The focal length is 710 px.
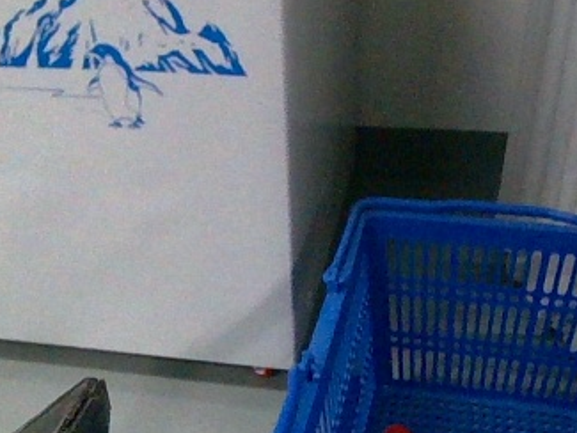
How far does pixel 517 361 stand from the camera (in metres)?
0.760

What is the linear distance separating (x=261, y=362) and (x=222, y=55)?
13.75 inches

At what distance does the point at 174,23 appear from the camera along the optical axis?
621mm

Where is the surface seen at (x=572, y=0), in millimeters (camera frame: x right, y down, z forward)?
(357, -271, 875)

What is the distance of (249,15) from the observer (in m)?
0.611

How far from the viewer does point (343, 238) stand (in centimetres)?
66.8

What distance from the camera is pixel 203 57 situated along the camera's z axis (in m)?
0.634

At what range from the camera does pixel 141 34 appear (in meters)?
0.630

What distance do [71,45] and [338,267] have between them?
12.09 inches

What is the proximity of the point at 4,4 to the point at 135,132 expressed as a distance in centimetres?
15.3

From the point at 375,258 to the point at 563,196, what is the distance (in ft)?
1.221

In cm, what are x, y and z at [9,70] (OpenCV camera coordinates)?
(-25.3, -13.3, 66.5)

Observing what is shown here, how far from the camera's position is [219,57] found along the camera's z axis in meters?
0.632

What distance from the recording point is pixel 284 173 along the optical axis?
0.684 metres

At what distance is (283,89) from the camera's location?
2.102 ft

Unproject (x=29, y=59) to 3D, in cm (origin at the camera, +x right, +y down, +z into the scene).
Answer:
(-23.2, -14.1, 65.7)

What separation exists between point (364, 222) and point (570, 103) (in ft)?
1.288

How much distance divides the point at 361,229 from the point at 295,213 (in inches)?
3.23
